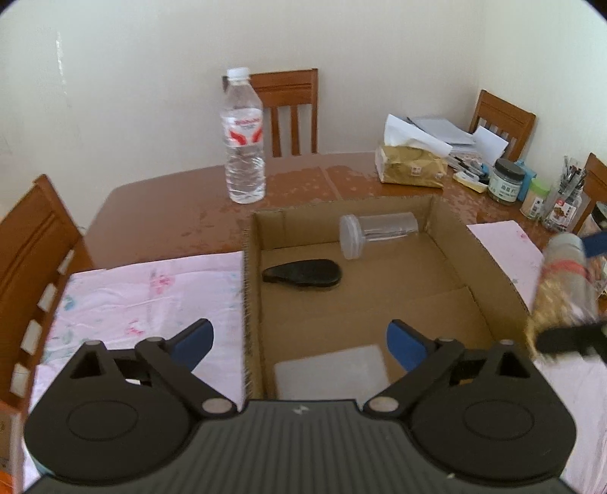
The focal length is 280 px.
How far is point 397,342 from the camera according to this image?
0.122m

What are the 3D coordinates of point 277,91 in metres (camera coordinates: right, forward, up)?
(-0.090, 0.985, 0.651)

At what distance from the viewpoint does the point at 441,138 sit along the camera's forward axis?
100.3 cm

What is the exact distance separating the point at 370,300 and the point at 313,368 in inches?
4.81

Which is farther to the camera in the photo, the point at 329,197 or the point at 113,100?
the point at 113,100

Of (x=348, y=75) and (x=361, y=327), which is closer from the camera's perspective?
(x=361, y=327)

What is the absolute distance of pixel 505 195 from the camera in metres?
0.450

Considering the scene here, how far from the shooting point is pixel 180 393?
0.062 meters

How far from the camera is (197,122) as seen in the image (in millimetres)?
1042

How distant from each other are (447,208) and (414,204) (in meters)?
0.045

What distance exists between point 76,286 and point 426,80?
4.934 feet

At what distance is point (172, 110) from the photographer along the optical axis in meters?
0.978

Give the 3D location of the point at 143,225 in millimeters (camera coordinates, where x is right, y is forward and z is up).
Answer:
(-263, 423, 50)

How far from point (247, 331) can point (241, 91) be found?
326 mm

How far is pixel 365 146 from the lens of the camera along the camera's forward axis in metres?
1.279

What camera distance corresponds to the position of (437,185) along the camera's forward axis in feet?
1.605

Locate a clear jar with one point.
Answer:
(374, 231)

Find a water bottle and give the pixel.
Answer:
(243, 140)

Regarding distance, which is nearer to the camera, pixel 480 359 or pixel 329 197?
pixel 480 359

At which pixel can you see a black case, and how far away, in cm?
(304, 273), 30.6 cm
